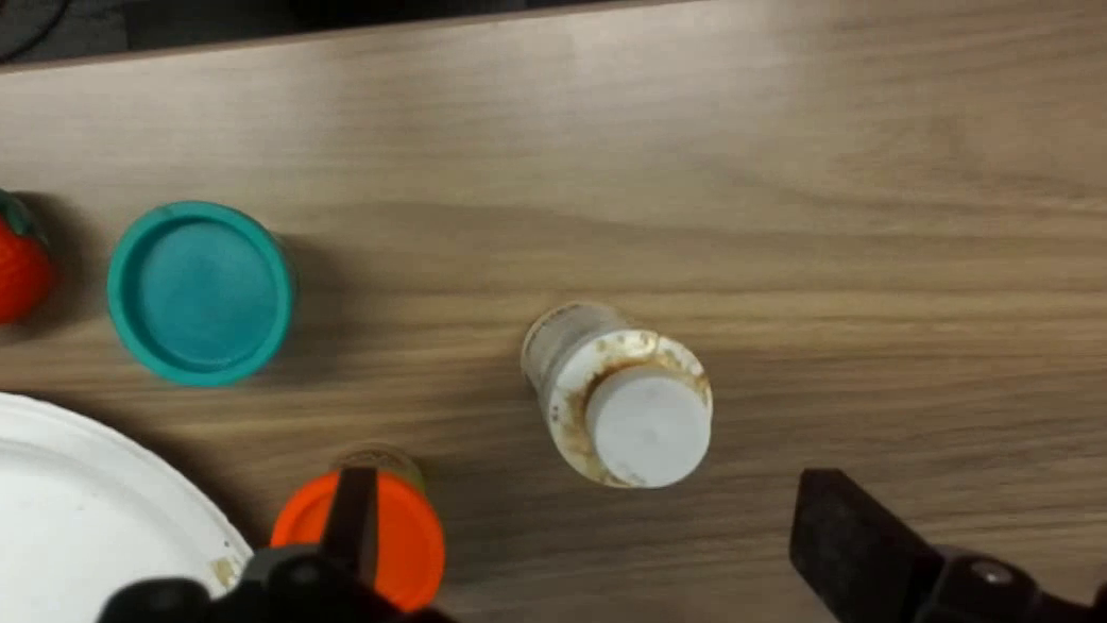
Of the orange lid and the white bottle located at 620,381, the one in front from the camera's view is the white bottle.
The width across the bottle cap located at 648,418 works out to 1.1 inches.
